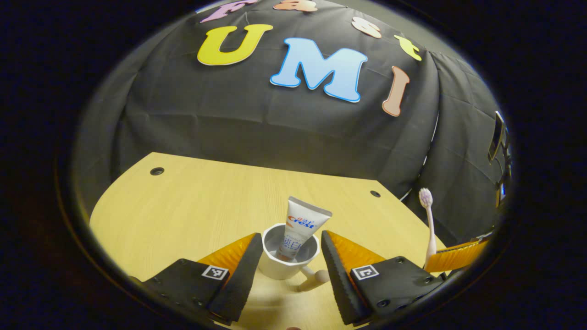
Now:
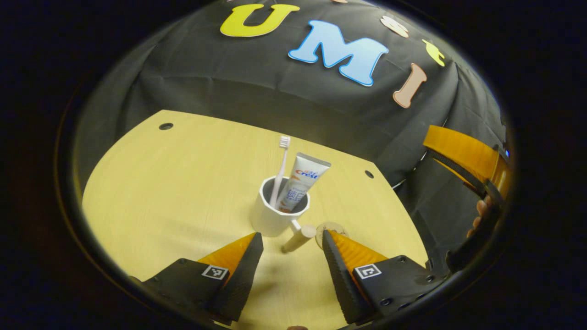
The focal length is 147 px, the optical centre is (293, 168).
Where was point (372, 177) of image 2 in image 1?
[379, 195]
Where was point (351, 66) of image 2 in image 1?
[335, 83]
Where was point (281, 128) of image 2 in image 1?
[275, 162]
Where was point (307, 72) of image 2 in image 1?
[293, 98]
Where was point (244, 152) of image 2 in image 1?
[241, 194]
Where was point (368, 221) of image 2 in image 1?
[386, 244]
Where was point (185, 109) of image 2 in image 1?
[174, 151]
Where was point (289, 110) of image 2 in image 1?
[280, 142]
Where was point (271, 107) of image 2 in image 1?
[262, 142]
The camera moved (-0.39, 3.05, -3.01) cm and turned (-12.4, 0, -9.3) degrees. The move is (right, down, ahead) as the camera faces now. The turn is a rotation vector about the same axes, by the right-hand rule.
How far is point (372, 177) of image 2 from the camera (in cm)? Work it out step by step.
Same point in image 1: (379, 195)
Lens distortion: too large to triangulate
Depth ≈ 65.4 cm
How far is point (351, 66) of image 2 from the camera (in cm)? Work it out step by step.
Same point in image 1: (335, 83)
Lens distortion: too large to triangulate
Depth ≈ 44.2 cm
